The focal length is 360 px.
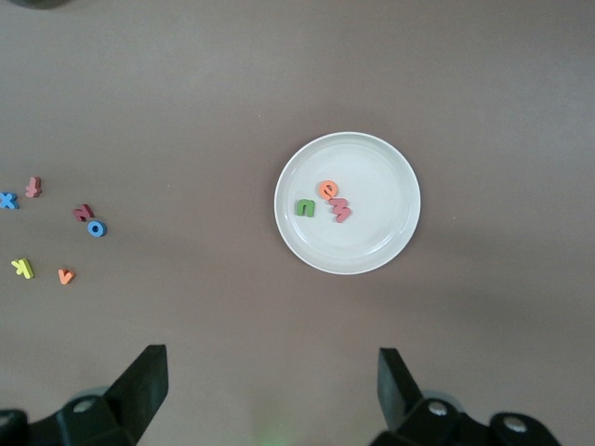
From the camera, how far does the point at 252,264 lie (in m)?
0.55

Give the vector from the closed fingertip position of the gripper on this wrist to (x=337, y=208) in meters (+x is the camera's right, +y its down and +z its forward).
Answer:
(0.064, -0.082, 0.346)

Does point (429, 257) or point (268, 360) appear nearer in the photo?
point (429, 257)

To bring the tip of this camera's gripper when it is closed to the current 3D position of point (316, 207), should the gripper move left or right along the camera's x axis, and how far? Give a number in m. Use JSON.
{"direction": "right", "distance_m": 0.034}

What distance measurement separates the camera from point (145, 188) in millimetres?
538

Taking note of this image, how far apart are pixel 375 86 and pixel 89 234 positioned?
1.588 ft

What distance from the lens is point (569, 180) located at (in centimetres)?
47.8

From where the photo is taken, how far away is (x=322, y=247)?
20.76 inches

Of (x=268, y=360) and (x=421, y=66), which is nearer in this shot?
(x=421, y=66)

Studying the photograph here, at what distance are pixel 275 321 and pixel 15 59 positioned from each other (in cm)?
54.0

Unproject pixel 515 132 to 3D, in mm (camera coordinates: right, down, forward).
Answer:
(284, -121, 470)

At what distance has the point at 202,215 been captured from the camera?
540mm

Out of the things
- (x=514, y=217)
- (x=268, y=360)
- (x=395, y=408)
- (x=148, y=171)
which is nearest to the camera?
(x=395, y=408)

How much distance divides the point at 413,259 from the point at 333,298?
0.13 metres

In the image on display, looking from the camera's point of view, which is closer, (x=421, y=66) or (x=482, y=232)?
(x=421, y=66)

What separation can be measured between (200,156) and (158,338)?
31.7cm

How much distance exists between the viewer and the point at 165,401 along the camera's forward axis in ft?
2.08

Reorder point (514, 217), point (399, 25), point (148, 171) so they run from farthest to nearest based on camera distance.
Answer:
point (148, 171) > point (514, 217) > point (399, 25)

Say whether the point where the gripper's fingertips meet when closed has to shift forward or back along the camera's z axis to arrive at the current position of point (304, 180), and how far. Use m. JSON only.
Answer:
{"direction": "forward", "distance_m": 0.342}

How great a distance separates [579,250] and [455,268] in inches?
6.68

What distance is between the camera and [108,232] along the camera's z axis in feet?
1.84

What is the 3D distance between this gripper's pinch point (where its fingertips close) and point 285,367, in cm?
46.3

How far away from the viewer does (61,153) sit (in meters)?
0.54

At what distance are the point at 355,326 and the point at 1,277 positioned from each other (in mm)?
596

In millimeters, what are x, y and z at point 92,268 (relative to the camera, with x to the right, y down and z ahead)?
(-337, 71, 580)

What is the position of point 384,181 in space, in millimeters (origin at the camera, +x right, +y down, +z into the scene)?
(116, -59, 496)

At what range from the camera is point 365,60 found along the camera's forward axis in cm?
46.6
